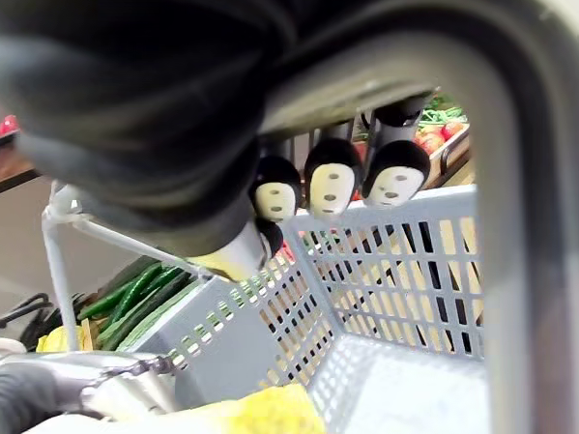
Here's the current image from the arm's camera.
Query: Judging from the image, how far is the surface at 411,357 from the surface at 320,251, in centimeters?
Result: Estimated: 14.4 cm.
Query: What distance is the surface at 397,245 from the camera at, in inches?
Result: The camera is 10.7 in from the surface at 397,245.
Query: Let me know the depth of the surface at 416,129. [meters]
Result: The depth is 0.103 m.
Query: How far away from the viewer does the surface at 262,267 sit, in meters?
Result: I'd say 0.114 m.
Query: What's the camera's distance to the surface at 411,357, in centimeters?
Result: About 30.8 cm from the camera.
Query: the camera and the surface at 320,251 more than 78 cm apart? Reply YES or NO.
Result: NO
